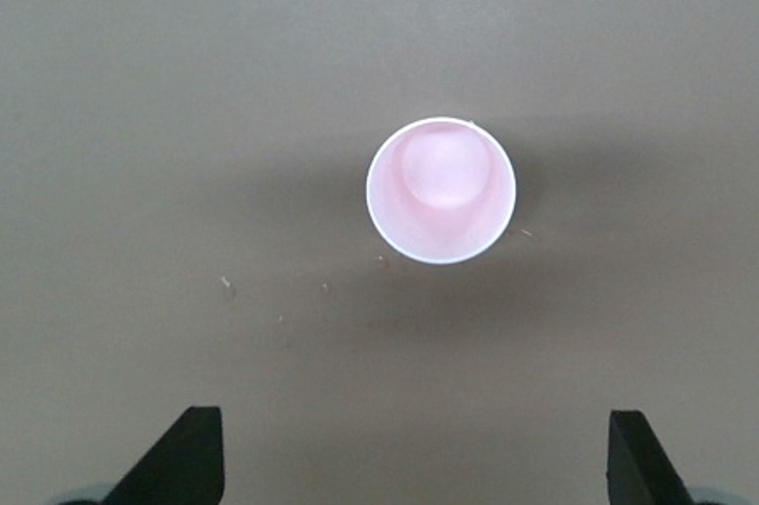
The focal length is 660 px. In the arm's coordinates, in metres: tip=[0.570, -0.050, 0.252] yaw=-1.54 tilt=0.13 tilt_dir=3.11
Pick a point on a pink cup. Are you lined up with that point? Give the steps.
Pink cup: at (442, 174)
Spot straight below the gripper: (446, 190)
Gap right in the picture ≈ -0.003 m
Gap up in the picture ≈ 0.011 m
Picture right, in the arm's axes = (cos(yaw), sin(yaw)) = (cos(-1.54), sin(-1.54)) = (0.031, -1.000)
Picture up, in the arm's axes = (-sin(yaw), cos(yaw)) = (1.000, 0.031)
Move = gap right × picture right + gap up × picture up = -0.003 × (0.031, -1.000) + 0.011 × (1.000, 0.031) = (0.011, 0.003) m
Goal = tip + move = (0.570, -0.050) + (0.011, 0.003) = (0.581, -0.047) m
Distance to move = √(0.011² + 0.003²) = 0.011 m
Lined up (within 0.02 m)? 0.011 < 0.02, so yes
